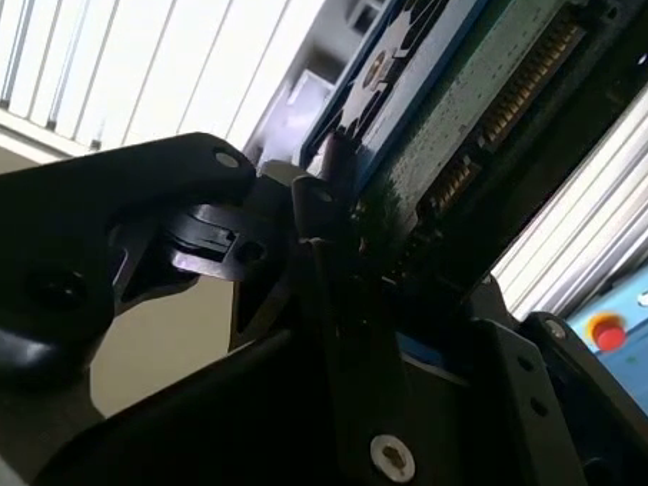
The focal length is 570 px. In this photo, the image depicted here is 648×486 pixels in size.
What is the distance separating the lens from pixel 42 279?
0.238 ft

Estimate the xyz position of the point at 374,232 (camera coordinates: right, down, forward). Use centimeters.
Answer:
(1.1, -0.2, 12.3)

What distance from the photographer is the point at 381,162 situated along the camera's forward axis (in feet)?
0.428

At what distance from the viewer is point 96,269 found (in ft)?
0.254

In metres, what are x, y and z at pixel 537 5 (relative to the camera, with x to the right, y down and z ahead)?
(0.038, -0.043, 0.097)

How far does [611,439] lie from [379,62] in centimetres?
11.7

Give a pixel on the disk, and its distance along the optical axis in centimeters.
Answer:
(502, 83), 9.8 centimeters

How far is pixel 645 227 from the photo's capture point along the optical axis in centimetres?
52.2

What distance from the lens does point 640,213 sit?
0.513 metres

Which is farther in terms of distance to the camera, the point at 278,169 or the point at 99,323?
the point at 278,169

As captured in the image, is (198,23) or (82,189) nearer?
(82,189)

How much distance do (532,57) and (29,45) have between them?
491 millimetres

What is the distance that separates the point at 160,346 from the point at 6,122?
1419 millimetres

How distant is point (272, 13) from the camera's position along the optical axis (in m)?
0.444

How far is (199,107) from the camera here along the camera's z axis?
49.3 cm

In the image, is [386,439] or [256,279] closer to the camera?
[386,439]

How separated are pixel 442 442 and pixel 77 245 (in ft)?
0.196

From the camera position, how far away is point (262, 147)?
0.499 metres
